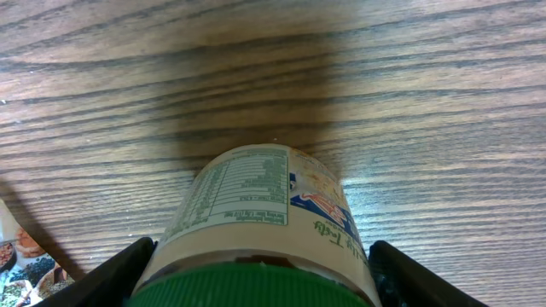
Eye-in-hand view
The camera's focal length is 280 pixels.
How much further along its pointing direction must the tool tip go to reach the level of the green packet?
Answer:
2 cm
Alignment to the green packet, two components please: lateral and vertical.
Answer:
left by 11 cm / down by 3 cm
